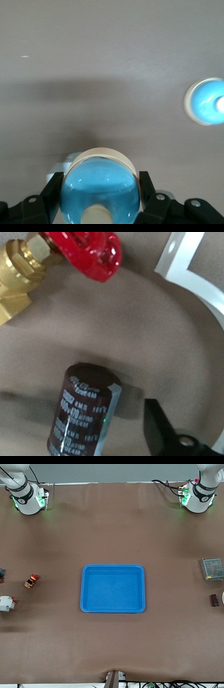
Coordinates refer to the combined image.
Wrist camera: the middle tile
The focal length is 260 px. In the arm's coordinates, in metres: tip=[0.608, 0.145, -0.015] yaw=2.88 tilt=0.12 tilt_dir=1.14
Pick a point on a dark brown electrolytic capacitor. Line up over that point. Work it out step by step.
Dark brown electrolytic capacitor: pixel (84, 422)
Where the gripper would land: (70, 413)
Gap right in the picture ≈ 0.010 m
Gap up in the picture ≈ 0.019 m (as if seen from straight overhead; perspective puts the point's pixel below the landing spot)
Picture right, in the arm's axes = (cos(yaw), sin(yaw)) = (cos(2.88), sin(2.88)) = (-0.966, 0.259)
Picture up, in the arm's axes = (-sin(yaw), cos(yaw)) = (-0.259, -0.966)
Move = gap right × picture right + gap up × picture up = 0.010 × (-0.966, 0.259) + 0.019 × (-0.259, -0.966) = (-0.015, -0.016) m
Goal = tip + move = (0.608, 0.145) + (-0.015, -0.016) = (0.593, 0.129) m
Length of the move = √((-0.015)² + (-0.016)²) = 0.022 m
Lined up to begin with (within 0.02 m)? 0.022 ≥ 0.02, so no
